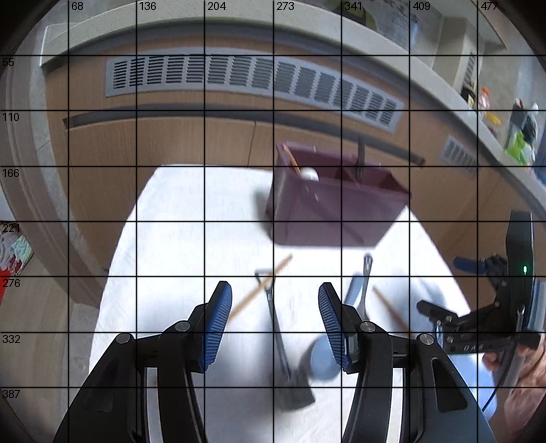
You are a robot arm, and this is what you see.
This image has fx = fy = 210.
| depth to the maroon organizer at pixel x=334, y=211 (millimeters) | 235 |
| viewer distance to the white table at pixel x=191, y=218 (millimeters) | 266 |
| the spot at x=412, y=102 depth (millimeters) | 317 |
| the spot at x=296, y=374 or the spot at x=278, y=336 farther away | spot at x=278, y=336 |
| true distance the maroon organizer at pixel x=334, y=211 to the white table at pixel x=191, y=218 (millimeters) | 183 |
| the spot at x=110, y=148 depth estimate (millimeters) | 314 |
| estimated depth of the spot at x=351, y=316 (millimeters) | 82 |
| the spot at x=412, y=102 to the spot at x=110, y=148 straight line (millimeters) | 650 |
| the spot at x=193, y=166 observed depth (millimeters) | 365 |
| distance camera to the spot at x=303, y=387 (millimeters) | 148 |
